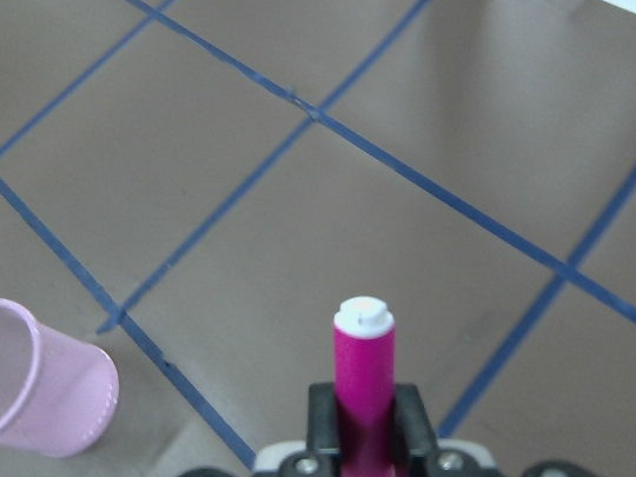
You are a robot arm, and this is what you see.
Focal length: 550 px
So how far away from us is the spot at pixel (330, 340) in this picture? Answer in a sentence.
From the viewpoint of this photo, the spot at pixel (330, 340) is 40.1 centimeters away.

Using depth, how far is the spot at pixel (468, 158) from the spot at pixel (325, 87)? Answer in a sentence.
Measured point to point, the spot at pixel (468, 158) and the spot at pixel (325, 87) are 15.1 centimeters apart.

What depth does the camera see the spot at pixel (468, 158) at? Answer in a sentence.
The spot at pixel (468, 158) sits 44.2 centimeters from the camera.

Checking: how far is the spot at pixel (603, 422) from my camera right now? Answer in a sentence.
In camera coordinates, the spot at pixel (603, 422) has a depth of 34.2 centimeters.

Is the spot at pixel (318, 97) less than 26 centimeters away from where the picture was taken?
no

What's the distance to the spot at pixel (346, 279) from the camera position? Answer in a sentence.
The depth of the spot at pixel (346, 279) is 41.8 centimeters.

